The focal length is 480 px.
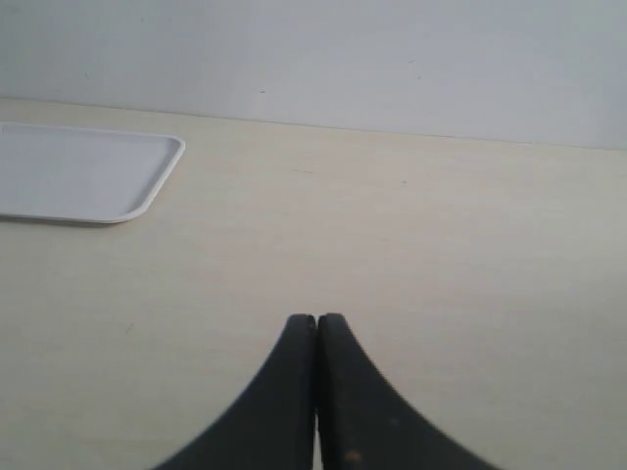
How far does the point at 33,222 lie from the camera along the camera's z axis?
45.0 centimetres

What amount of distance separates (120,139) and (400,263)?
15.15 inches

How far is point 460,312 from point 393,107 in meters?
0.36

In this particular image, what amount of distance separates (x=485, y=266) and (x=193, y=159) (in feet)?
1.15

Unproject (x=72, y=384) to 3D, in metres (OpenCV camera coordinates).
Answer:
(-0.153, 0.108, 0.312)

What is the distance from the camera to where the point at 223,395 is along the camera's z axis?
1.026ft

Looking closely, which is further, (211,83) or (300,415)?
(211,83)

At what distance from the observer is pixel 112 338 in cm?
34.5

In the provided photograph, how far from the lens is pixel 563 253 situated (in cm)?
46.7

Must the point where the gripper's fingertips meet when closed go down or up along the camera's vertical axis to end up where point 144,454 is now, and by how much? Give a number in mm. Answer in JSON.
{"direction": "down", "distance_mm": 102}

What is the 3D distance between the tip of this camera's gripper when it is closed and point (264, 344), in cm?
24.0

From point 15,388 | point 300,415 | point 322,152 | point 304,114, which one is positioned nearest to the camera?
point 300,415

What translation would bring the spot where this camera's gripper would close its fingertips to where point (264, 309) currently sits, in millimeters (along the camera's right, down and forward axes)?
(-39, 40, 258)

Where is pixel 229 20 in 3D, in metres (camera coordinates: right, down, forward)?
(-0.105, -0.251, 0.622)

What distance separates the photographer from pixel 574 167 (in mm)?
629

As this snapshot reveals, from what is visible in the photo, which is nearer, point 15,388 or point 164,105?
point 15,388

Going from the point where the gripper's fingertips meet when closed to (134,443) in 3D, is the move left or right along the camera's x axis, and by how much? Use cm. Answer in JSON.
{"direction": "left", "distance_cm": 10.4}

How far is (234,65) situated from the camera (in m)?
0.65

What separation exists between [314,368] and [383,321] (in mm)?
289

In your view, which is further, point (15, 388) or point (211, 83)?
point (211, 83)

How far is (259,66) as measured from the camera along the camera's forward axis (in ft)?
2.14

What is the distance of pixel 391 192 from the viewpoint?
544 mm

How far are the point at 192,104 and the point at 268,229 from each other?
309mm

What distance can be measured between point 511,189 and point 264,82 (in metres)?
0.35

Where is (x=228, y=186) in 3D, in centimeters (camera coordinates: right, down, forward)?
(-9.1, -3.3, 53.2)

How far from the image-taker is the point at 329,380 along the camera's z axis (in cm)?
8.8

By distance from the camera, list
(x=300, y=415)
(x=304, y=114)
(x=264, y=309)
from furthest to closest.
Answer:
(x=304, y=114), (x=264, y=309), (x=300, y=415)
